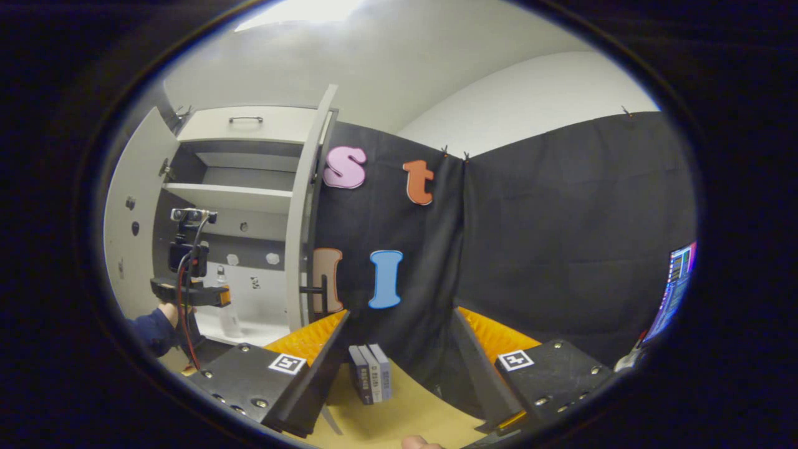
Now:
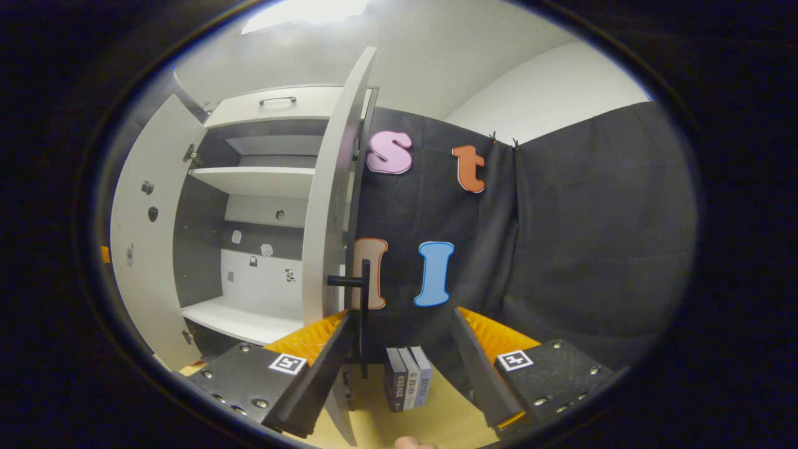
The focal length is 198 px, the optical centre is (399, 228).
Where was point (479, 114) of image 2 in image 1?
[432, 128]
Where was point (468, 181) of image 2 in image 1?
[417, 194]
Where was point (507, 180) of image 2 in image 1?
[454, 193]
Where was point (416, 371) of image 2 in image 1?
[376, 365]
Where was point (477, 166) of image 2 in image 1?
[427, 179]
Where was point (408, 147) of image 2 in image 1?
[362, 162]
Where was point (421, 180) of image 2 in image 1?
[373, 194]
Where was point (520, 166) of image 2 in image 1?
[468, 179]
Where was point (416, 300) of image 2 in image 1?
[371, 303]
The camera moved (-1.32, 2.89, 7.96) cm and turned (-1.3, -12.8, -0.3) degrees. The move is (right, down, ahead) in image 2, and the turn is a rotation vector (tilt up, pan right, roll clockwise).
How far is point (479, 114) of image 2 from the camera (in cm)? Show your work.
In image 1: (432, 128)
Lens distortion: too large to triangulate
Depth ≈ 139.9 cm
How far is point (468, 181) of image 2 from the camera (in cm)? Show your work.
In image 1: (417, 194)
Lens distortion: too large to triangulate
Depth ≈ 83.4 cm
